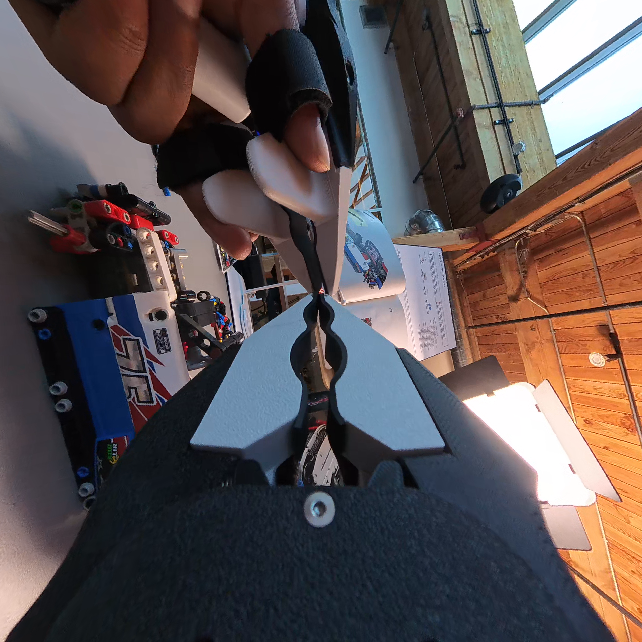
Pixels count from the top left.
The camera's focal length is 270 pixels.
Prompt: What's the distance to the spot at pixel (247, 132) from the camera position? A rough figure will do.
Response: 5 inches

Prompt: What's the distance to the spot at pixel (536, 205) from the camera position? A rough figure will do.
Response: 88 inches

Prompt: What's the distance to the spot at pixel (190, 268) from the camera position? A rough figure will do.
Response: 12 inches

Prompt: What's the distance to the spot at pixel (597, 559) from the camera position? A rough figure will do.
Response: 105 inches

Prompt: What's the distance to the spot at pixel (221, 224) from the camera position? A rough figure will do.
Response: 5 inches

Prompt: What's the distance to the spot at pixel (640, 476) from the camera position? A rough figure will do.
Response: 90 inches

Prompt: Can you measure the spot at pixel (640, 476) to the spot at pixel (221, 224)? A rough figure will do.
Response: 149 inches

